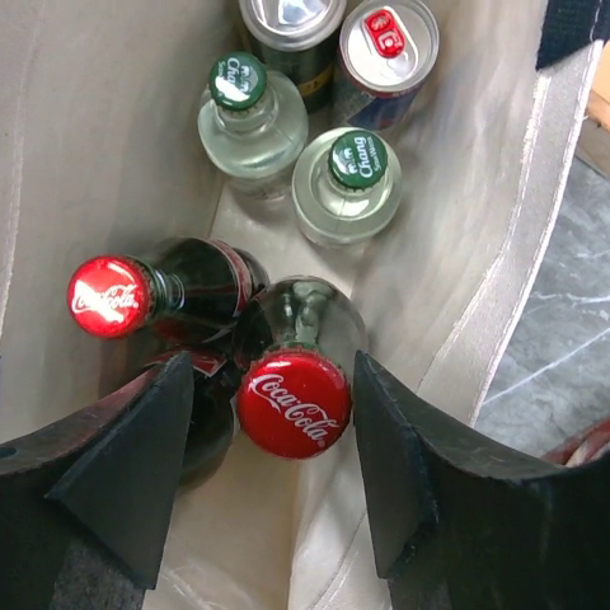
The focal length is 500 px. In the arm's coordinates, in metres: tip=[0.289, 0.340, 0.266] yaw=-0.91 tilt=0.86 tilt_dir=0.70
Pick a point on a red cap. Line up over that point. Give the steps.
Red cap: at (294, 393)
Going straight down, the gripper lands at: (270, 364)
Error right in the image ≈ 0.009 m
Error up in the image ≈ -0.002 m
Image right, in the arm's axes = (cos(yaw), sin(yaw)) = (cos(-0.91), sin(-0.91)) = (0.614, -0.790)
Image up, in the arm's axes = (-sin(yaw), cos(yaw)) = (0.790, 0.614)
Move = error right · image right + error up · image up = 0.009 · (0.614, -0.790) + (-0.002) · (0.790, 0.614) = (0.004, -0.008) m
New position = tip + move = (0.289, 0.340) + (0.004, -0.008) = (0.293, 0.332) m
Distance to move = √(0.004² + (-0.008)²) = 0.009 m
Lined up before moving (within 0.02 m)? 0.009 < 0.02, so yes
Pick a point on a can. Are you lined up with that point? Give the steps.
Can: at (389, 38)
Going straight down, the gripper lands at: (270, 364)
Error right in the image ≈ 0.051 m
Error up in the image ≈ 0.154 m
Image right, in the arm's axes = (cos(yaw), sin(yaw)) = (cos(-0.91), sin(-0.91)) = (0.614, -0.790)
Image up, in the arm's axes = (-sin(yaw), cos(yaw)) = (0.790, 0.614)
Move = error right · image right + error up · image up = 0.051 · (0.614, -0.790) + 0.154 · (0.790, 0.614) = (0.153, 0.054) m
New position = tip + move = (0.289, 0.340) + (0.153, 0.054) = (0.442, 0.394) m
Distance to move = √(0.153² + 0.054²) = 0.162 m
Lined up (within 0.02 m)? 0.162 ≥ 0.02, so no
